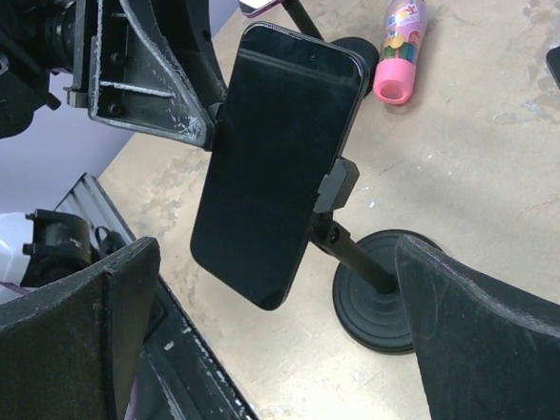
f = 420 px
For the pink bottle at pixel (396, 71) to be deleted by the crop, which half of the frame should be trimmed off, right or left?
right
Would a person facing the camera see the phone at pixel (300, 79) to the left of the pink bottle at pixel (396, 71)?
no
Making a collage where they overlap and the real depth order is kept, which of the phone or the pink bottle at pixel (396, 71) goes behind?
the pink bottle
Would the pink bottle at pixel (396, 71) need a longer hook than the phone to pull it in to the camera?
yes
